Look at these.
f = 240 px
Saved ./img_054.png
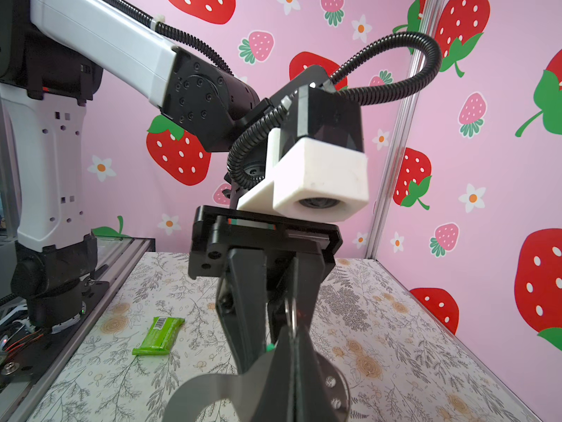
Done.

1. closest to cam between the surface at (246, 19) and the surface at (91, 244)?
The surface at (91, 244).
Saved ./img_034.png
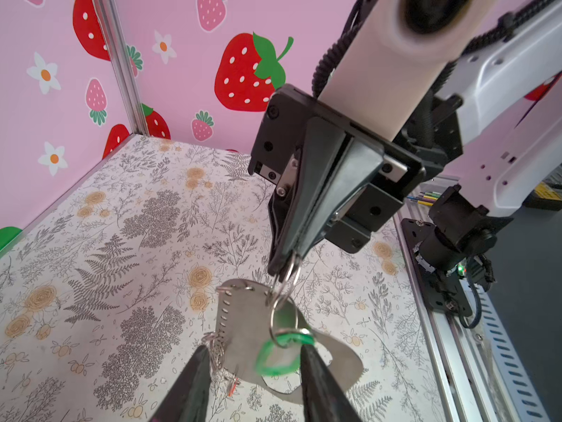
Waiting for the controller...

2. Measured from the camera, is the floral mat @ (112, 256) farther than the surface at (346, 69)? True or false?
True.
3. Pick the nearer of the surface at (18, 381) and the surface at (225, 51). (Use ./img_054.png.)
The surface at (18, 381).
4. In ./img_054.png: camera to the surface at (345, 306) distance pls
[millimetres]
About 560 mm.
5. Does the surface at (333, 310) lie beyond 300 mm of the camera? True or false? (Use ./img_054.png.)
True.
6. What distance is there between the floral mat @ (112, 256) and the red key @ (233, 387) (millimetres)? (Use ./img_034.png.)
About 293 mm.
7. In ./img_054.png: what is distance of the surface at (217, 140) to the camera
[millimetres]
About 203 mm.
